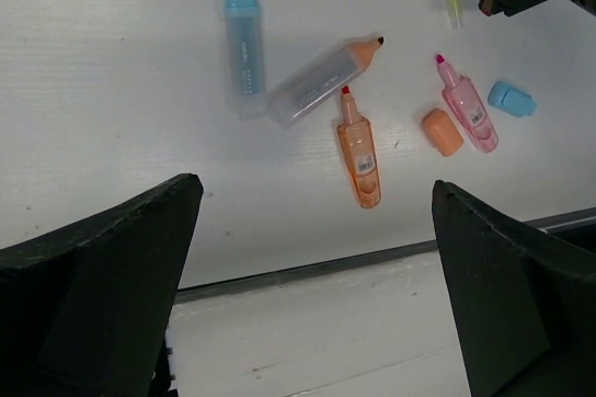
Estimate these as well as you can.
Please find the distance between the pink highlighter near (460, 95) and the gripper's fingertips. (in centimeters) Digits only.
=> 25.8
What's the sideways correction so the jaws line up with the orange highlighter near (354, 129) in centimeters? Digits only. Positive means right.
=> +2.4
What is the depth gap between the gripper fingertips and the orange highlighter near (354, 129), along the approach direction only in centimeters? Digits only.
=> 14.3
